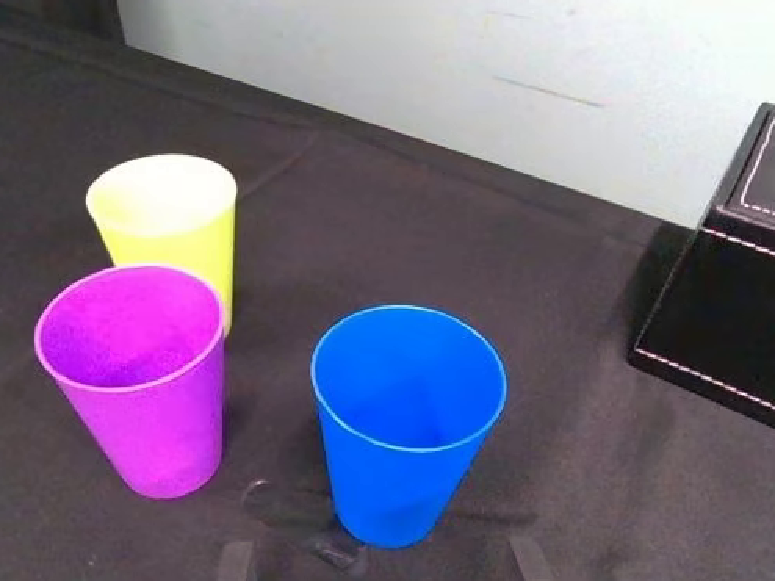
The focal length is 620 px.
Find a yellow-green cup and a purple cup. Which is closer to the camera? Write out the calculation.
Yellow-green cup: at (163, 209), depth ≈ 29.8 cm
Purple cup: at (132, 335), depth ≈ 25.0 cm
Compare the depths: 25.0 < 29.8
Answer: purple cup
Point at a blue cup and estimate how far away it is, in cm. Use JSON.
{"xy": [409, 381], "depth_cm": 24.4}
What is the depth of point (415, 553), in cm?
24.5
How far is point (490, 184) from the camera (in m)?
0.435
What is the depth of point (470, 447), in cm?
18.7
